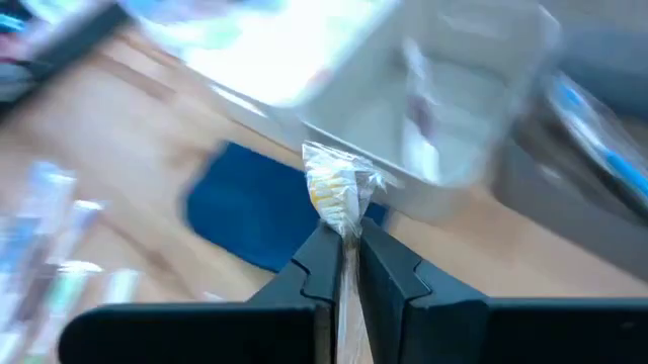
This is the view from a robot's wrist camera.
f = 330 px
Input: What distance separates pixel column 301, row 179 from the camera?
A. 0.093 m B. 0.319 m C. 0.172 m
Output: B. 0.319 m
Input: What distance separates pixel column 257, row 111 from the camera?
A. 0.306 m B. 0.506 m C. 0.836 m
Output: A. 0.306 m
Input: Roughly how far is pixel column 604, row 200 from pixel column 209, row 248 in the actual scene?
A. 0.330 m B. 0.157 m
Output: A. 0.330 m
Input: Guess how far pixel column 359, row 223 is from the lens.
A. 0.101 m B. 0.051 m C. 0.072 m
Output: A. 0.101 m
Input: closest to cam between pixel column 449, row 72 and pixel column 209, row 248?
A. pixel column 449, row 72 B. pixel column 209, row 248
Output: B. pixel column 209, row 248
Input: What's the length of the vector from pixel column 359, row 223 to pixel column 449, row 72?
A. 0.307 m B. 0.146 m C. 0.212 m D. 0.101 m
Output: A. 0.307 m
